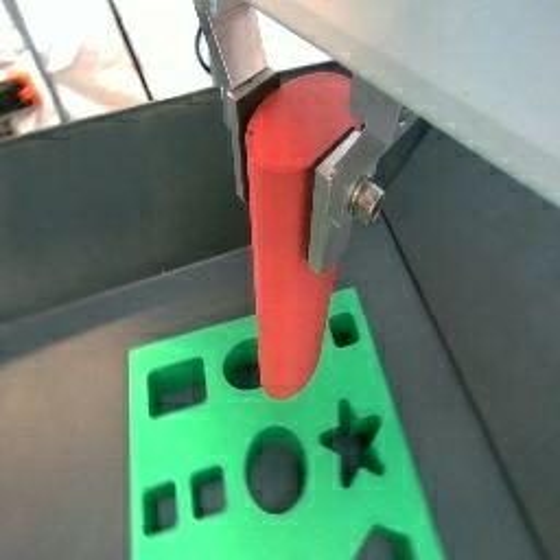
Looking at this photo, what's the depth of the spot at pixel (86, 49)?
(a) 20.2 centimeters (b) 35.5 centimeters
b
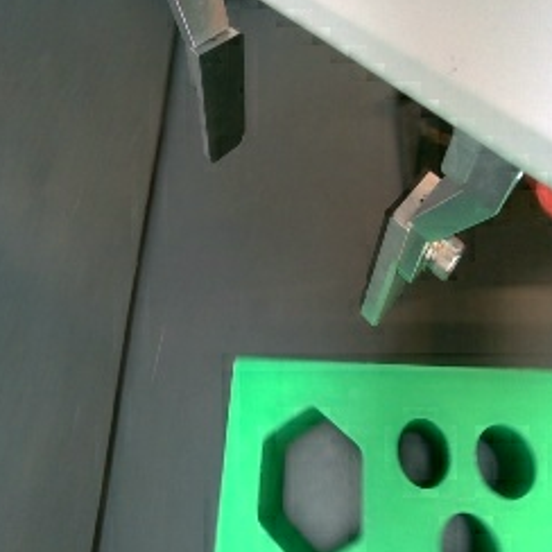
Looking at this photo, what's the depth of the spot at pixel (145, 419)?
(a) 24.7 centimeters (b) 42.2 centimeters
a
